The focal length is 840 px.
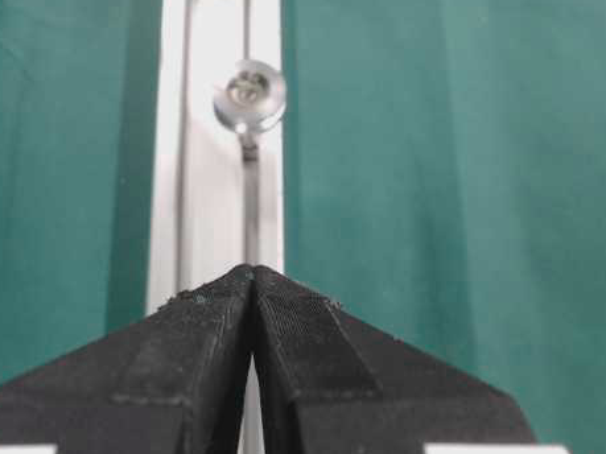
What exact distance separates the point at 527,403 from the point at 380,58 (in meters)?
0.203

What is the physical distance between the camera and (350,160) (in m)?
0.440

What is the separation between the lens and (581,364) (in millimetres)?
396

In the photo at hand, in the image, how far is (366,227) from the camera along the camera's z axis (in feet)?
1.384

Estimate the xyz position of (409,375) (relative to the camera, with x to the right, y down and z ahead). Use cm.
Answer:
(0.9, 1.2, 6.7)

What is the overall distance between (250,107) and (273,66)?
49 mm

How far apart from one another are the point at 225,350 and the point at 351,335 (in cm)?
1.3

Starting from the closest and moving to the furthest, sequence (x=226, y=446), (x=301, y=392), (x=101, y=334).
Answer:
1. (x=301, y=392)
2. (x=226, y=446)
3. (x=101, y=334)

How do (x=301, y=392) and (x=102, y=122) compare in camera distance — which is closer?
(x=301, y=392)

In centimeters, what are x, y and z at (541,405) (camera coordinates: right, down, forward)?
(10.8, 8.1, 38.5)

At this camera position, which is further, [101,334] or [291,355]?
[101,334]

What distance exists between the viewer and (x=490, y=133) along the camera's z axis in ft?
1.492

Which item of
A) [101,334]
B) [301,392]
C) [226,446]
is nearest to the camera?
[301,392]

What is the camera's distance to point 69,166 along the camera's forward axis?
1.417ft

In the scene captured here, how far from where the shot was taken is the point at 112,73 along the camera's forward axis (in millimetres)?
463

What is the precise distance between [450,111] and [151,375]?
41.0 cm

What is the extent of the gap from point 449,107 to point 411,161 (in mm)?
42

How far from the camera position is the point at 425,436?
0.182ft

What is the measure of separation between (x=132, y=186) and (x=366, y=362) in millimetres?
371

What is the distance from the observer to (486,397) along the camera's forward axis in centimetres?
6.1

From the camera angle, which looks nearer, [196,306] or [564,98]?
[196,306]

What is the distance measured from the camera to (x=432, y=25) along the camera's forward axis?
488 millimetres

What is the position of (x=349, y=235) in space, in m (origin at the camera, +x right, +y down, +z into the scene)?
(0.023, 0.004, 0.420)
